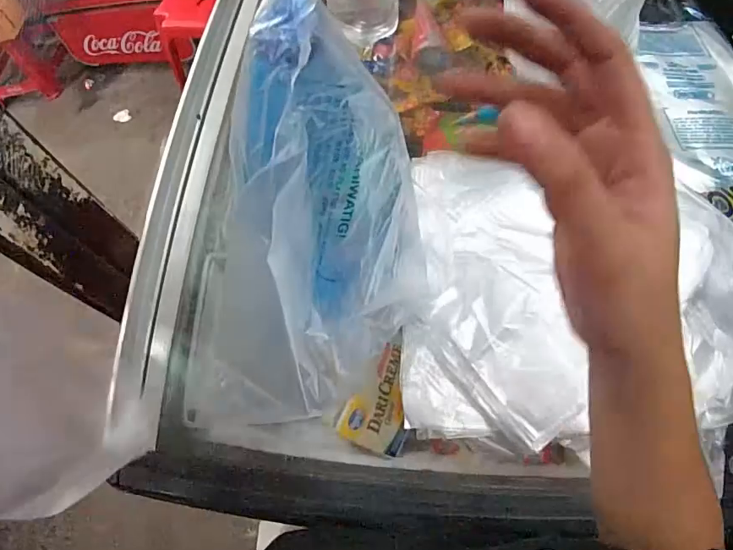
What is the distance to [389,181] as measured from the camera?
0.279m

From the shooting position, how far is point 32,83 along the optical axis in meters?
1.817

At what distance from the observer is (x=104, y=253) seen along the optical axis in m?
0.523

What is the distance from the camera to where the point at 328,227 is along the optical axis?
0.265 meters

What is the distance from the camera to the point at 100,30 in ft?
4.853

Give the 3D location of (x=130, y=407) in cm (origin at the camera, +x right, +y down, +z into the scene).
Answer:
(-20.6, 11.5, 41.2)

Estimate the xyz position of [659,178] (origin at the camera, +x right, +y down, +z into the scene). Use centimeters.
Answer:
(9.3, -3.1, 14.5)

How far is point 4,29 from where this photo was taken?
126.7 centimetres

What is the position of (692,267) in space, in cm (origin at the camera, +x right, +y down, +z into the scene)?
(30.3, -1.2, 41.4)

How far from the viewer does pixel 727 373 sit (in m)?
0.382

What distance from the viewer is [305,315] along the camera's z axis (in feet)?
0.897

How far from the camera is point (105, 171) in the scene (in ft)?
5.302
